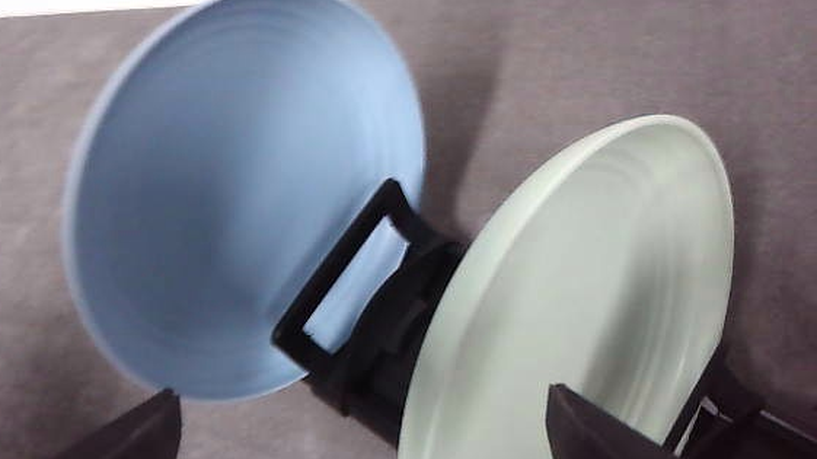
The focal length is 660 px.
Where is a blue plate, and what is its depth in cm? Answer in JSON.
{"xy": [236, 143], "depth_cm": 31.4}
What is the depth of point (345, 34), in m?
0.32
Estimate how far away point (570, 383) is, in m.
0.27
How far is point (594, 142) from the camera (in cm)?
19.6
